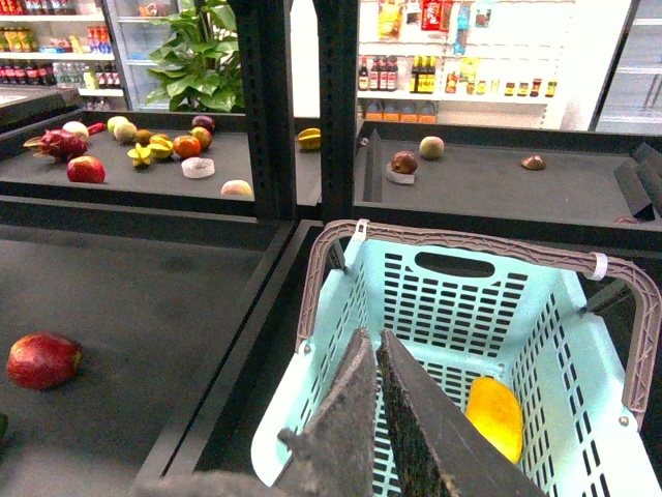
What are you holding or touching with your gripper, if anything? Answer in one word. Nothing
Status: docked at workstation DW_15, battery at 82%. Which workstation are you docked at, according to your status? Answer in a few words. Workstation DW_15
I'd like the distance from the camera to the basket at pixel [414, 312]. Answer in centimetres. Roughly 62.5 cm
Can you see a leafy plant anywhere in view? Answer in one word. Yes
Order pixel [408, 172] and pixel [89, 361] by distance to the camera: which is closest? Pixel [89, 361]
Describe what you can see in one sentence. My gripper is above a mint-green basket with a brown handle and a yellow-orange fruit inside, on a dark surface in a shop-like room with more fruit and stocked shelves behind.
